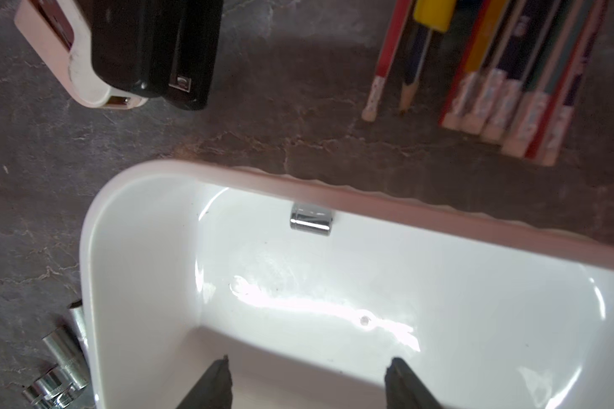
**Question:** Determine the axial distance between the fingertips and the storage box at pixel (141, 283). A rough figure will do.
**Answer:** Close to 6 centimetres.

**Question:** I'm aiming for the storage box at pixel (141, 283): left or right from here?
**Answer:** The answer is left.

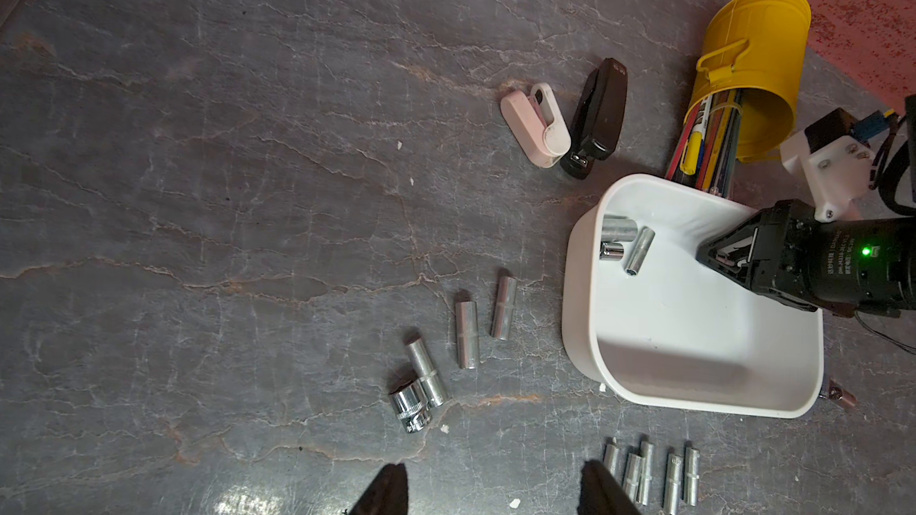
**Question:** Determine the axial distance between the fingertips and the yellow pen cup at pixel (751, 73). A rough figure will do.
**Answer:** Close to 30 centimetres.

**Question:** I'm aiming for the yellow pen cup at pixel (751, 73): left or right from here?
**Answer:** The answer is right.

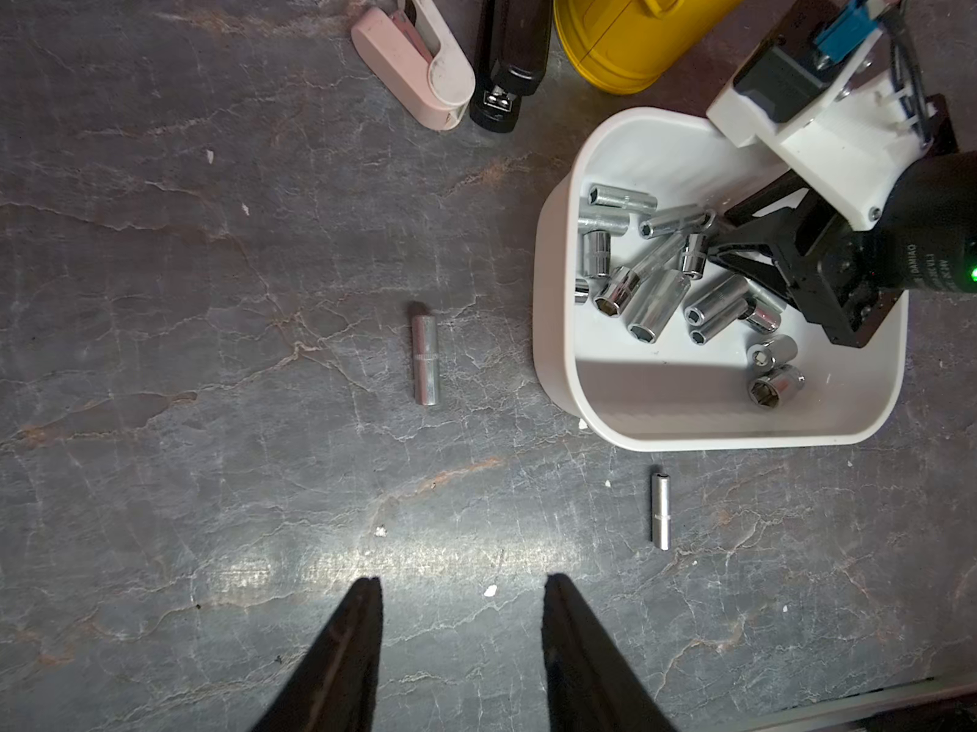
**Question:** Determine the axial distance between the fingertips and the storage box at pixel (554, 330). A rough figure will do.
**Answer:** Close to 14 centimetres.

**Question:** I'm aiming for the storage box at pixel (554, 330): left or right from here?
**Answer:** The answer is right.

